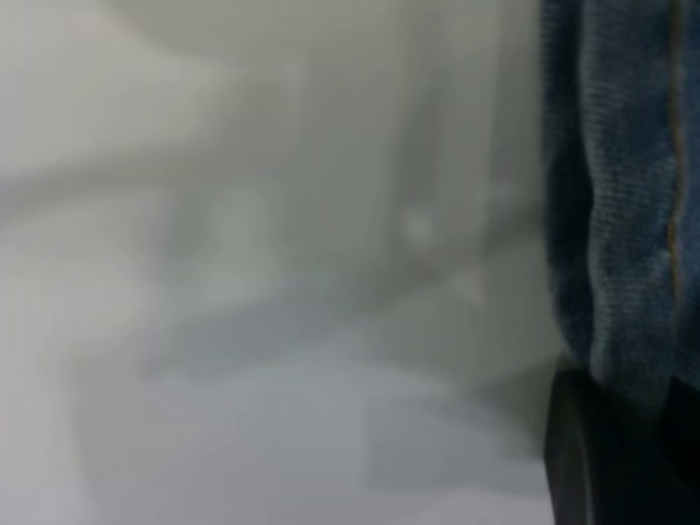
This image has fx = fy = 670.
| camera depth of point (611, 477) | 9.2 centimeters |
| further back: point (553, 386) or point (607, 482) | point (553, 386) |
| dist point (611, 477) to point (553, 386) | 3.6 centimeters |
